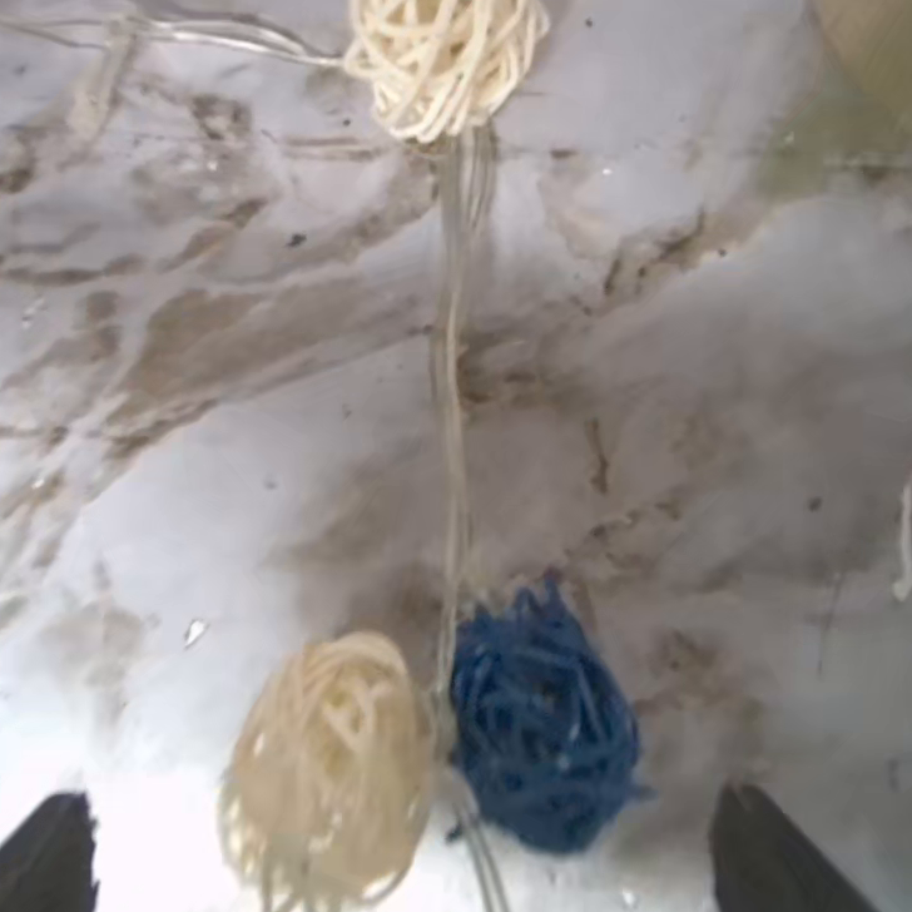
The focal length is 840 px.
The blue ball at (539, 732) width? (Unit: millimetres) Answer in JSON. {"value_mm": 24}
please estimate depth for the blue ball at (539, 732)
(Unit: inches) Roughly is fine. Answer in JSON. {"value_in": 4}
